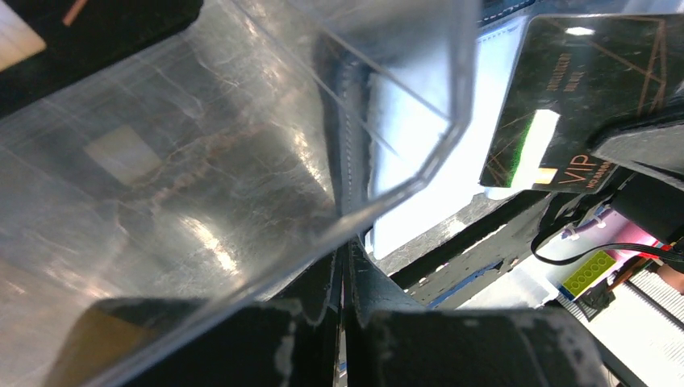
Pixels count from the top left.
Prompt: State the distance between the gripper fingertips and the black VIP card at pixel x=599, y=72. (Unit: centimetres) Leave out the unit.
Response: 11.2

